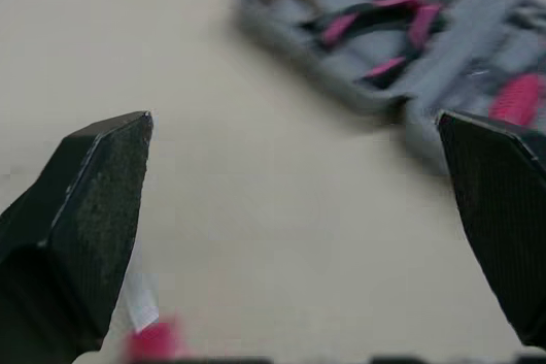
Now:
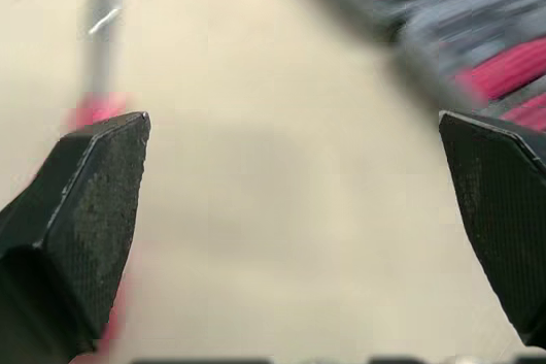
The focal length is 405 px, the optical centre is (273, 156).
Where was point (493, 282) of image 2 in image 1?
on the gripper
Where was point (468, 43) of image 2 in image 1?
hidden
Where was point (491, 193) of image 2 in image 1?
on the gripper
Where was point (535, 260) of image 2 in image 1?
on the gripper
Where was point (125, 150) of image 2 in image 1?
on the gripper
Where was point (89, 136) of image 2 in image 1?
on the gripper
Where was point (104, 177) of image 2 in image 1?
on the gripper
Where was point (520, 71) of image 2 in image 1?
hidden
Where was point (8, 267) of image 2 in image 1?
on the gripper
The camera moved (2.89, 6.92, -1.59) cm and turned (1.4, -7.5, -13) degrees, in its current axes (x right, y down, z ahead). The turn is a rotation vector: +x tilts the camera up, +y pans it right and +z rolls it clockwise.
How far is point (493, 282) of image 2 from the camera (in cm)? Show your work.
Same point in image 1: it moves with the camera, so can't triangulate
Estimated depth ≈ 7.5 cm
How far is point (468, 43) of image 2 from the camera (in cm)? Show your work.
Same point in image 1: hidden, so can't triangulate
Estimated depth ≈ 21.6 cm
